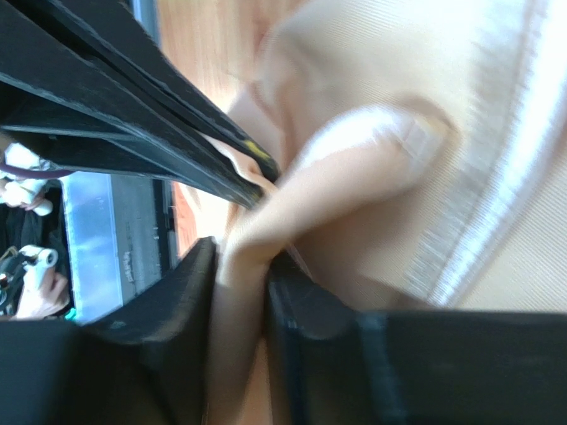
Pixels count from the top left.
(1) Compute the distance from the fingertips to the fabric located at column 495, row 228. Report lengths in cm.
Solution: 8.6cm.
